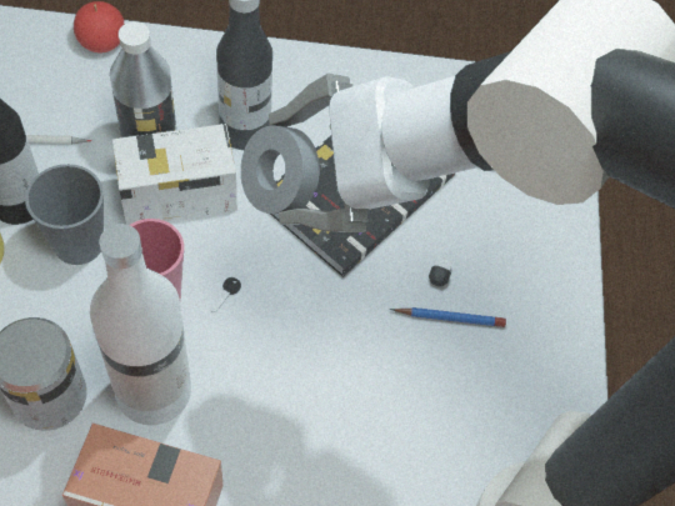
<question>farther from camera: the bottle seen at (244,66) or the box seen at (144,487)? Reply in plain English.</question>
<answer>The bottle is the farther one.</answer>
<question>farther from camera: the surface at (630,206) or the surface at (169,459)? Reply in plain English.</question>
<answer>The surface at (630,206) is the farther one.</answer>
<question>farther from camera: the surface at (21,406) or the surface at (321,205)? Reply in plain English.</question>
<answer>The surface at (321,205) is the farther one.</answer>
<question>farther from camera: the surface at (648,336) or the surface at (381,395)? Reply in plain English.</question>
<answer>The surface at (648,336) is the farther one.</answer>
